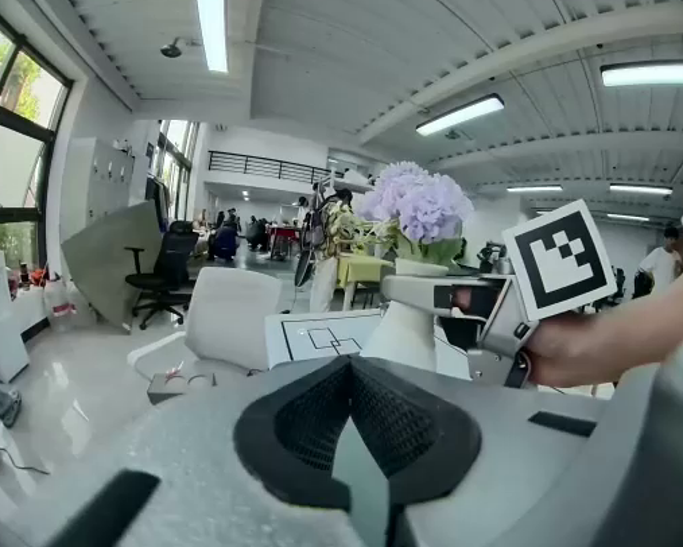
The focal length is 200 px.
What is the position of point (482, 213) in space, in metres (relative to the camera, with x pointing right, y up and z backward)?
(3.635, 1.500, -4.441)

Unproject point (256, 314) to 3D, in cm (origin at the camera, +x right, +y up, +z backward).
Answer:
(-35.6, -17.5, -82.1)

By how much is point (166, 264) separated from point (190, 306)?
1445 millimetres

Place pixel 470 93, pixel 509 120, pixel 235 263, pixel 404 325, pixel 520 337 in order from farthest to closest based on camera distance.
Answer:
pixel 235 263 > pixel 509 120 > pixel 470 93 > pixel 404 325 > pixel 520 337

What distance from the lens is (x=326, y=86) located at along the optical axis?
1.922 meters

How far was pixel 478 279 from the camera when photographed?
13.7 centimetres

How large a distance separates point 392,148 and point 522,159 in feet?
8.139

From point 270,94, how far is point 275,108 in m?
0.343

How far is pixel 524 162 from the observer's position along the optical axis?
2.656 metres

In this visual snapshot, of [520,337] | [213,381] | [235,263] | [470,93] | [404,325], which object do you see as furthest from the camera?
[235,263]

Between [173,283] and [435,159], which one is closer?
[173,283]

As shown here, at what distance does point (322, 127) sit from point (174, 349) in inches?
140.60

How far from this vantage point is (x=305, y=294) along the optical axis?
308.8 cm

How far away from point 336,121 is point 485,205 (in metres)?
4.202

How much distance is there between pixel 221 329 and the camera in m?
0.829

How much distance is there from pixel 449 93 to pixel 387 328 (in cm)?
256.9

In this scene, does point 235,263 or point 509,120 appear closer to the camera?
point 509,120

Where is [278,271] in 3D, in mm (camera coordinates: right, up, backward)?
(-1004, 26, -3163)

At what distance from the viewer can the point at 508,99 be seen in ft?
4.651

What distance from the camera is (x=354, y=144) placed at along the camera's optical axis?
3.210 metres

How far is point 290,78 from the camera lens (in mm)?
1773

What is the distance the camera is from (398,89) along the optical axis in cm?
180.8

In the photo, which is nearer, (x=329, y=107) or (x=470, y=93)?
(x=470, y=93)
